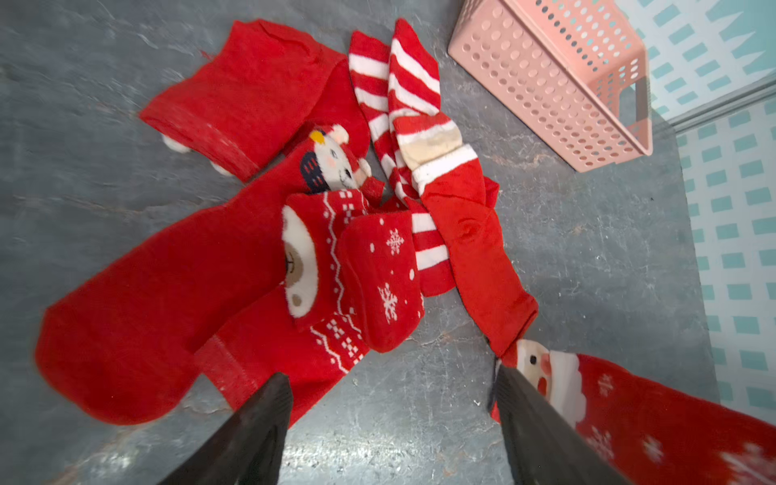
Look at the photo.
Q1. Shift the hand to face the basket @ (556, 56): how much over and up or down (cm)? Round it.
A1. Right: 17 cm and up: 12 cm

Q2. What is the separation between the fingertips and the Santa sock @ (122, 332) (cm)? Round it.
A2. 16 cm

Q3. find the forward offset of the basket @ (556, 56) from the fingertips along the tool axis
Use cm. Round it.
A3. 27 cm

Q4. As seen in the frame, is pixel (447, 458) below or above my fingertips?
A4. Below

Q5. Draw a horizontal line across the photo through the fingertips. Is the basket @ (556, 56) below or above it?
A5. Above

